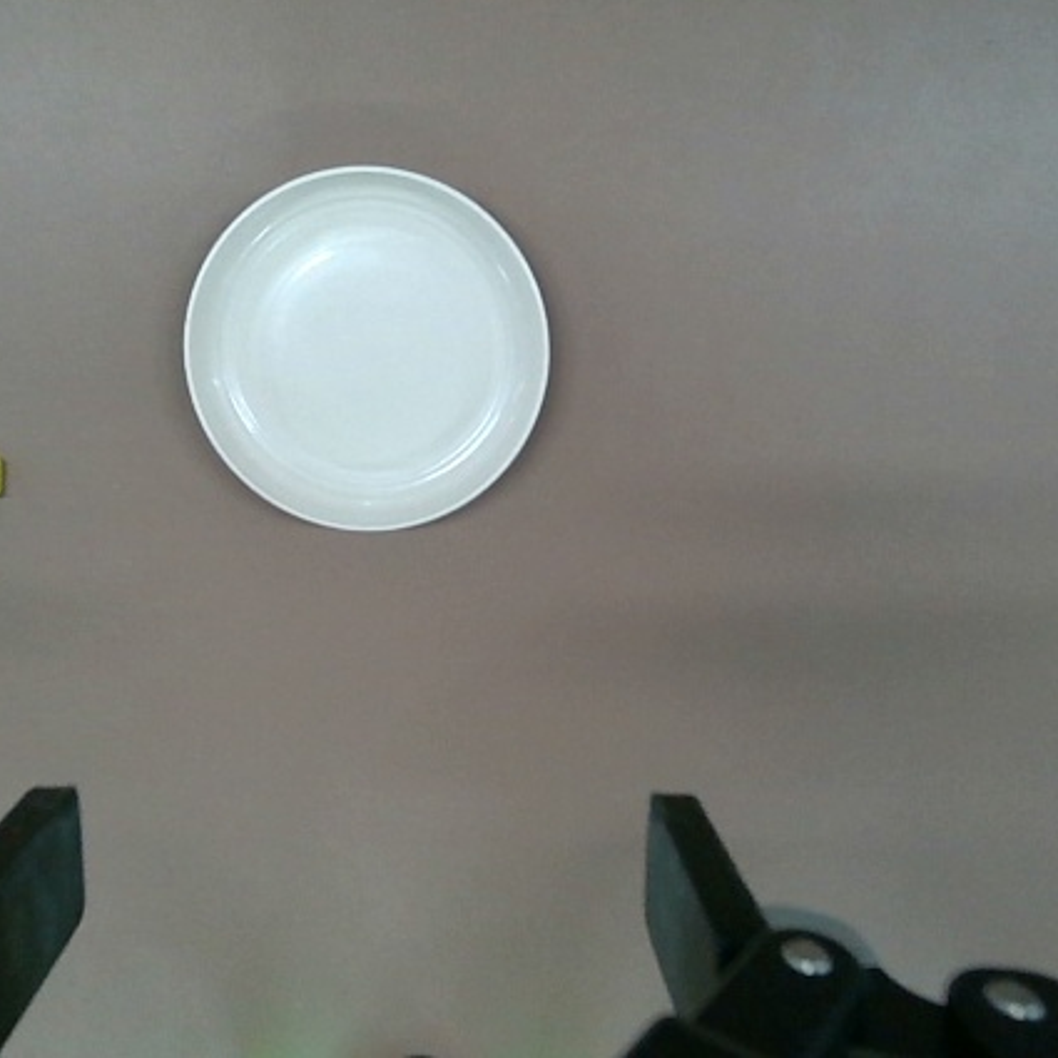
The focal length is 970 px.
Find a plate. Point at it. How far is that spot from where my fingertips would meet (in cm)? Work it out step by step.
Where the fingertips would meet: pixel (373, 815), depth ~ 16.4 cm
Plate: pixel (367, 317), depth ~ 54.0 cm
Forward = object depth - fingertip depth = 54.0 - 16.4 = 37.6 cm
Right of the fingertips ~ -2.8 cm
Down from the fingertips ~ -14.2 cm
Total distance = sqrt(forward**2 + right**2 + down**2) = sqrt(37.6**2 + (-2.8)**2 + (-14.2)**2) = 40.3 cm
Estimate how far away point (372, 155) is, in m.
0.527
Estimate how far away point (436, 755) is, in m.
0.601
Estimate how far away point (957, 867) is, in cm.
61.3
